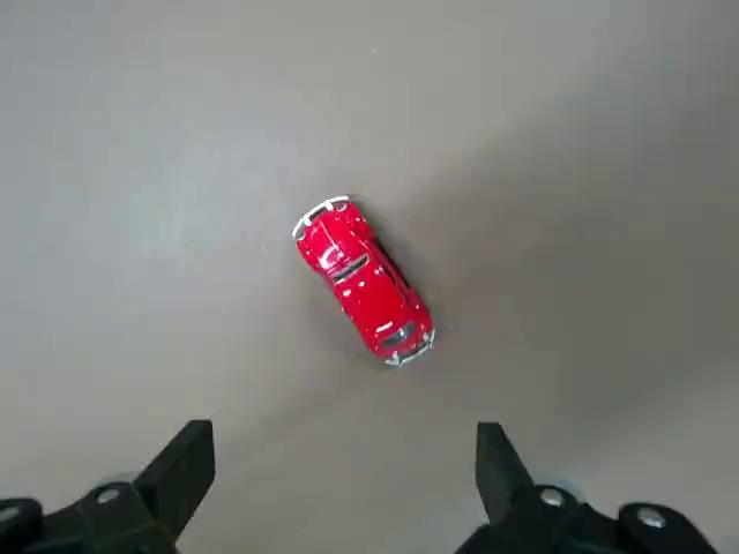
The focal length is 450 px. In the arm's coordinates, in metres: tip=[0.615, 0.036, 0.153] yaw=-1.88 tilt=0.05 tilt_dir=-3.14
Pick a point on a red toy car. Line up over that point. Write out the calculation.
Red toy car: at (337, 242)
Spot straight below the gripper: (358, 330)
Offset right in the image: about -0.012 m
Offset up in the image: about 0.054 m
Image right, in the arm's axes = (cos(yaw), sin(yaw)) = (cos(-1.88), sin(-1.88)) = (-0.304, -0.953)
Image up, in the arm's axes = (-sin(yaw), cos(yaw)) = (0.953, -0.304)
Move = offset right * image right + offset up * image up = -0.012 * (-0.304, -0.953) + 0.054 * (0.953, -0.304) = (0.055, -0.005) m
Goal = tip + move = (0.615, 0.036) + (0.055, -0.005) = (0.670, 0.031) m
Distance to move = sqrt(0.055^2 + (-0.005)^2) = 0.055 m
Lined up before moving (within 0.02 m)? 0.055 >= 0.02, so no
